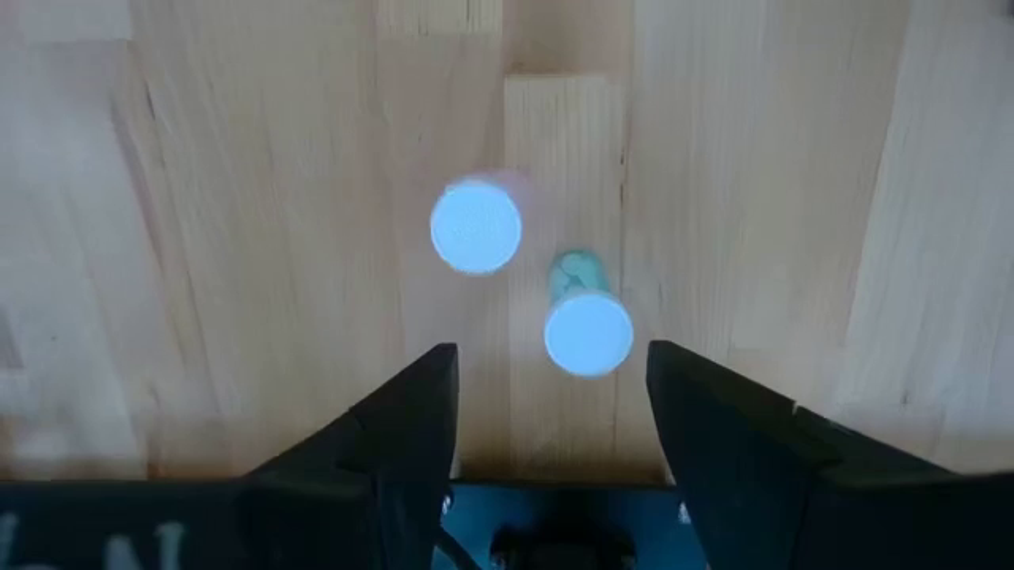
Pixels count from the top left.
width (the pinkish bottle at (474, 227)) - 2.6 cm.
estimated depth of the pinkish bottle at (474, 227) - 14.5 cm.
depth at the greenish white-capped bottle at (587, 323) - 15.0 cm.
